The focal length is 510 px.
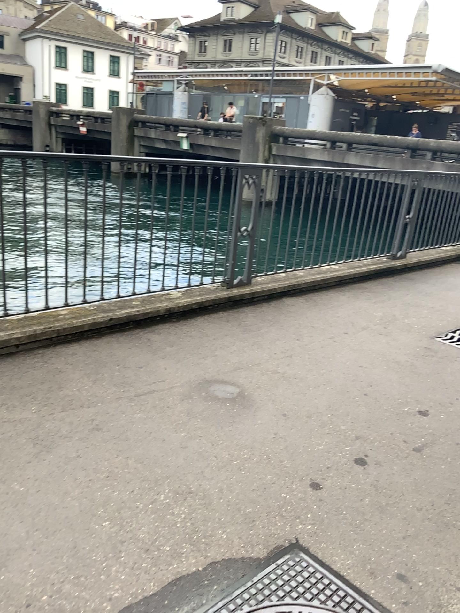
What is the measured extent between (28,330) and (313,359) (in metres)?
1.80

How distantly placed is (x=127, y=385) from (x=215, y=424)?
58 cm

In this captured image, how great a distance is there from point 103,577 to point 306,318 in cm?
276

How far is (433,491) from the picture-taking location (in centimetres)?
213

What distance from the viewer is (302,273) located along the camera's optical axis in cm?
482

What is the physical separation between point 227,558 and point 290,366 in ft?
5.31

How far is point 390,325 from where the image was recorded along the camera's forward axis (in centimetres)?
411

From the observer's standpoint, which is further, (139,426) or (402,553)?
(139,426)

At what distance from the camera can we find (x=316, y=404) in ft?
9.13

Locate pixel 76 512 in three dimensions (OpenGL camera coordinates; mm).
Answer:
(-548, -765, -1838)

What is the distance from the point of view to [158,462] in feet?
7.07

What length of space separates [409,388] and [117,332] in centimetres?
189

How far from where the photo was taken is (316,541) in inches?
71.5

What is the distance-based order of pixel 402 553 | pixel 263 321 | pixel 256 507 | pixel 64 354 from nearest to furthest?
1. pixel 402 553
2. pixel 256 507
3. pixel 64 354
4. pixel 263 321

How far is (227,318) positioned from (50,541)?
2370mm

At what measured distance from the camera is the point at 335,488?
211cm

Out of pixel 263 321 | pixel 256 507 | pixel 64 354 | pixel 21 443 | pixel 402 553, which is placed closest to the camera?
pixel 402 553

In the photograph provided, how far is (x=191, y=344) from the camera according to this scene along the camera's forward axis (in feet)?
11.0

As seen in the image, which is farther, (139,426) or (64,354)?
(64,354)

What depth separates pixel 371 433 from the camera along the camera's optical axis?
2543mm

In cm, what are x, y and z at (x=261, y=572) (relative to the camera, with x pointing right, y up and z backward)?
(10, -89, -167)

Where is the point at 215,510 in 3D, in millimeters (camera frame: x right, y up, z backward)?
(-51, -791, -1921)
